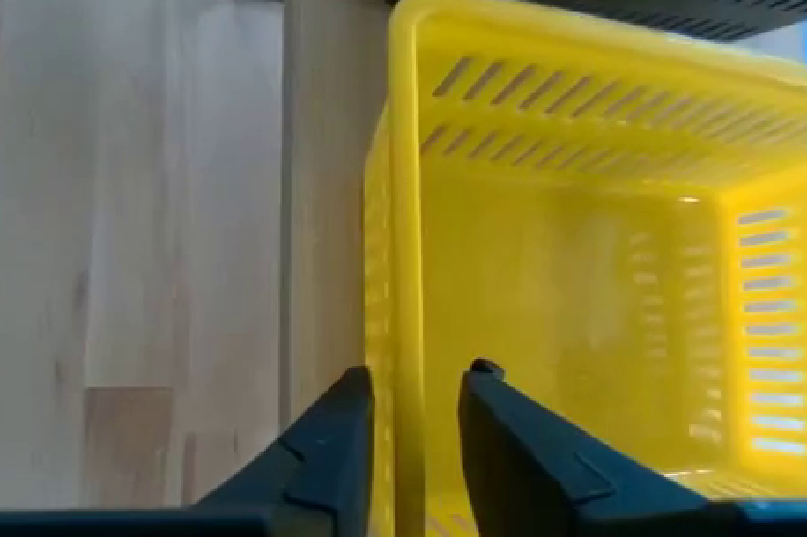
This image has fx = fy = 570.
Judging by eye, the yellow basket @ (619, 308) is 20.2 centimeters from the camera.
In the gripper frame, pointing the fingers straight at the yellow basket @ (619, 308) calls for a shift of 8.0 centimeters to the right and 2.0 centimeters down.
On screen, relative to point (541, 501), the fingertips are higher.
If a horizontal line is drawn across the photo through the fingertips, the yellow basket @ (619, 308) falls above it.
